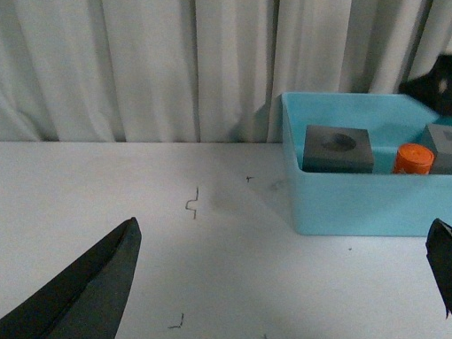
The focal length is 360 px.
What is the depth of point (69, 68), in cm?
55.6
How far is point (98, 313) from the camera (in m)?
0.078
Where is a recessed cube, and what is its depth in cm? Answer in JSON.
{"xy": [334, 150], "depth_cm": 47.4}
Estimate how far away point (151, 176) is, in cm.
55.7
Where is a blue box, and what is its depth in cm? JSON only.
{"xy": [379, 203], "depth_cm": 41.3}
